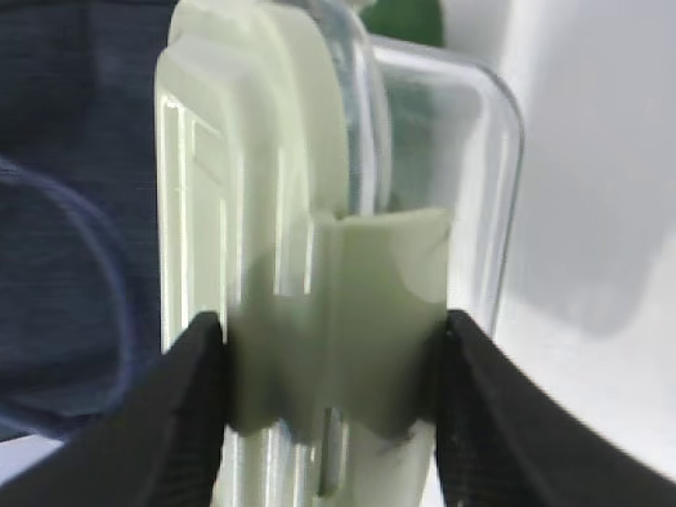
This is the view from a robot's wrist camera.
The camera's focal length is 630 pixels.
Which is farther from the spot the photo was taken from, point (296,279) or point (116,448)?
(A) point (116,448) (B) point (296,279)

B

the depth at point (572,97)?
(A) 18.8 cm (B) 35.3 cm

A

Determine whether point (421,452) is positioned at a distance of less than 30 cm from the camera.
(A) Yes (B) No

A

